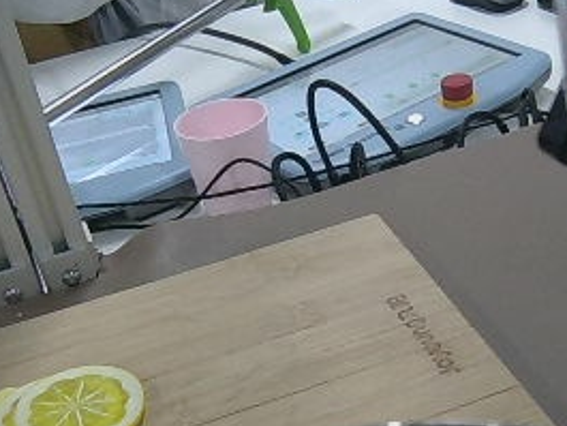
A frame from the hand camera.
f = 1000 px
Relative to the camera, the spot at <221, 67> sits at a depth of 110.6 cm.
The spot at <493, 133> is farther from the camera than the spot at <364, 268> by 33.4 cm.
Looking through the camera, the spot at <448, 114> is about 86.9 cm away.
